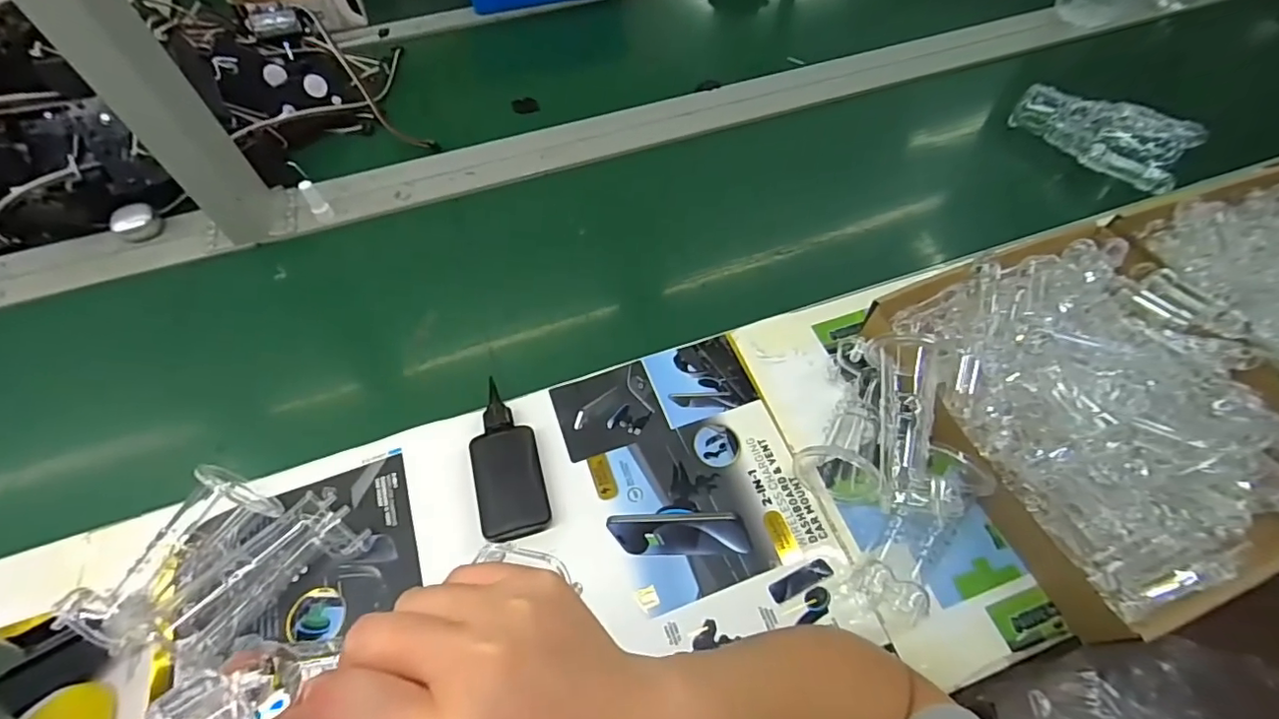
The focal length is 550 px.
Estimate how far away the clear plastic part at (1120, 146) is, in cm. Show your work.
Edge pixels: (1013, 108), (1178, 160)
Physical size ~ 21.2 cm
Size in the image = sqrt((1178 - 1013)**2 + (160 - 108)**2) = 173 px
Depth = focal length * physical size / size in the image = 550 * 21.2 / 173 = 67.4 cm
